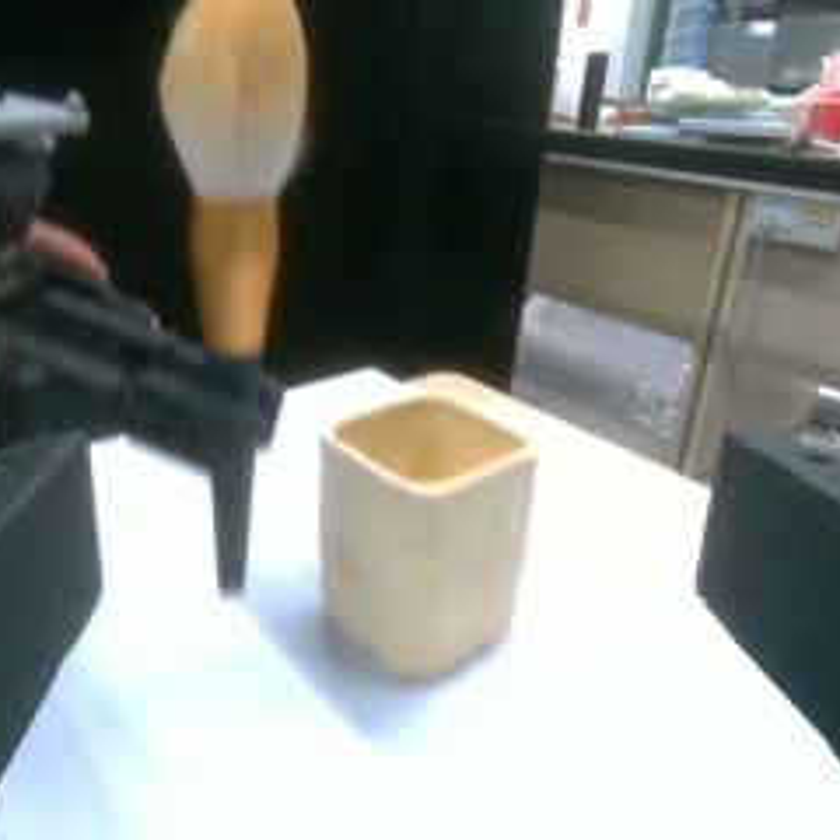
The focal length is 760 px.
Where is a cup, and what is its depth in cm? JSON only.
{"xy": [428, 467], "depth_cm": 40.5}
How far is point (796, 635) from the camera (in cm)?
8.4
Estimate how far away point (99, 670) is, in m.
0.365
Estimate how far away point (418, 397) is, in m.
0.393
